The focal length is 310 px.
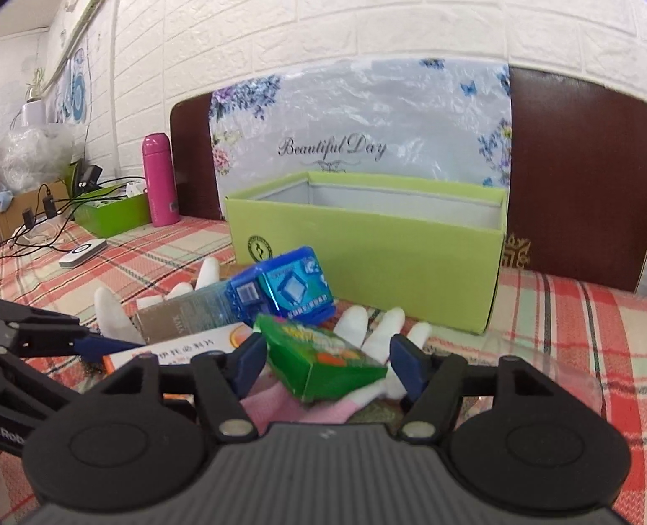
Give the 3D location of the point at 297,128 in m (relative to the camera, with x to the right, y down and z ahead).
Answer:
(-0.038, -0.197, 0.428)

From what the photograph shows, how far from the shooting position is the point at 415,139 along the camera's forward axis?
0.350 metres

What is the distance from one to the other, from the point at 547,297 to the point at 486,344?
110mm

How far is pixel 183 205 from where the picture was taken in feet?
2.132

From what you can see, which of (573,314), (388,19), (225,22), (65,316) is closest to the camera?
(65,316)

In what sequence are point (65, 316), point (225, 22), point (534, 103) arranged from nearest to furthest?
point (65, 316)
point (534, 103)
point (225, 22)

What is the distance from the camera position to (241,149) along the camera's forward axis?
49.5 cm

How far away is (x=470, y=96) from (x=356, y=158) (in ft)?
0.565

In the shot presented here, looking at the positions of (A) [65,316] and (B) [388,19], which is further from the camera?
(B) [388,19]

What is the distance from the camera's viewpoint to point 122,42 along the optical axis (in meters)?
0.623

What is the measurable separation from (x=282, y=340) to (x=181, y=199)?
2.025 feet

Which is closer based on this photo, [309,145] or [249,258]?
[249,258]

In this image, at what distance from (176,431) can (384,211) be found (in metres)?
0.378

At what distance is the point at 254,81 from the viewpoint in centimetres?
43.9

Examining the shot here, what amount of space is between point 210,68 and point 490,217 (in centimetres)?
55.9

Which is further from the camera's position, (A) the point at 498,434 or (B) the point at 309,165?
(B) the point at 309,165

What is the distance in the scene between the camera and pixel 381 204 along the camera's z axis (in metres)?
0.398

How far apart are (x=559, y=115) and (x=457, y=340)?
0.912 feet

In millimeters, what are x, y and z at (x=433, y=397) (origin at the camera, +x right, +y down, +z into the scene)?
(27, 33, 68)

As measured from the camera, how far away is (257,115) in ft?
1.488

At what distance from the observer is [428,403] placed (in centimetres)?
6.6

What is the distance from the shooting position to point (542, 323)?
0.745 ft

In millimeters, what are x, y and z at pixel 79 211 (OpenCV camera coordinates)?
(-631, -132, 614)
